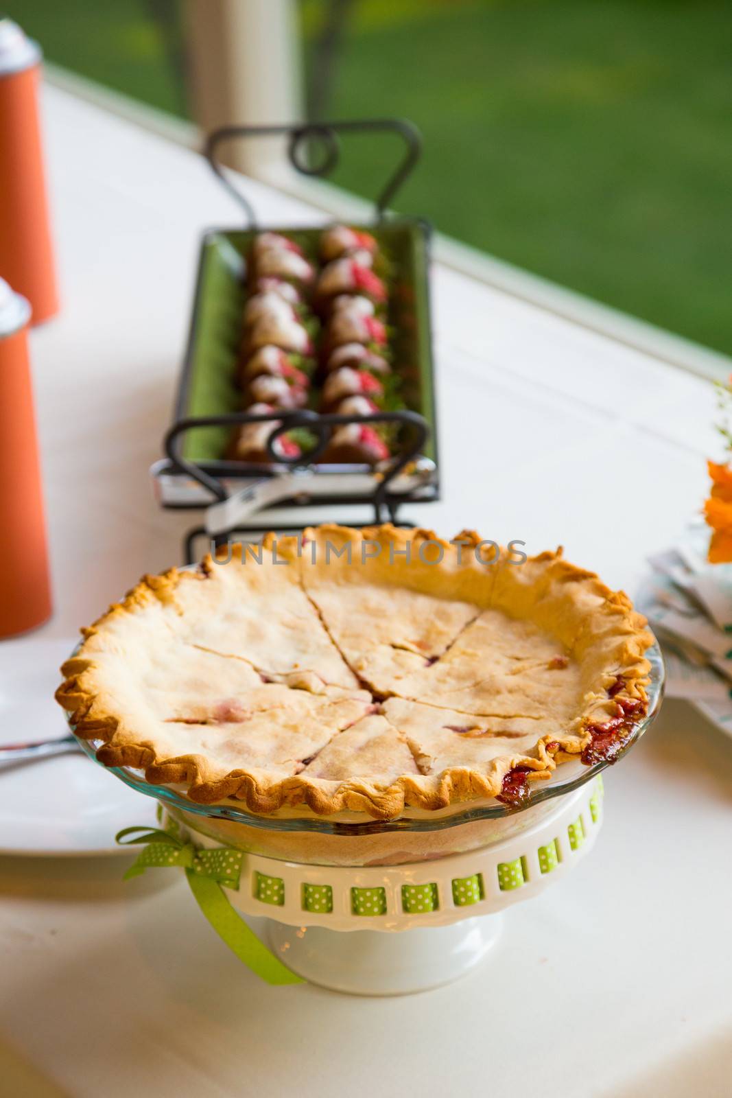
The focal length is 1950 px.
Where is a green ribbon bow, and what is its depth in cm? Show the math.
Position in the image: (208, 891)
Edges: (146, 827), (293, 983)
Apparent span = √((293 - 146)² + (983 - 827)²) = 214 px
Actual span ≈ 8.8 cm
Distance = focal length × actual span / apparent span = 1950 × 8.8 / 214 = 80.2 cm
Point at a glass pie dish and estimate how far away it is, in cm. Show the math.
Position in the image: (382, 836)
Edges: (97, 761), (645, 730)
Apparent span = √((645 - 97)² + (761 - 730)²) = 549 px
Actual span ≈ 21.5 cm
Distance = focal length × actual span / apparent span = 1950 × 21.5 / 549 = 76.4 cm
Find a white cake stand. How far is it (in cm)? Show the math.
Position in the image: (405, 895)
Edges: (230, 900), (594, 838)
Apparent span = √((594 - 230)² + (900 - 838)²) = 369 px
Actual span ≈ 14.8 cm
Distance = focal length × actual span / apparent span = 1950 × 14.8 / 369 = 78.2 cm
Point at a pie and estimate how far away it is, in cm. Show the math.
Position in the image: (359, 671)
Edges: (60, 689), (644, 662)
Apparent span = √((644 - 60)² + (689 - 662)²) = 585 px
Actual span ≈ 25.2 cm
Distance = focal length × actual span / apparent span = 1950 × 25.2 / 585 = 84.0 cm
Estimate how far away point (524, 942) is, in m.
0.860
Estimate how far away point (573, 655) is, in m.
0.849
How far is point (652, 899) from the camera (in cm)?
88.4
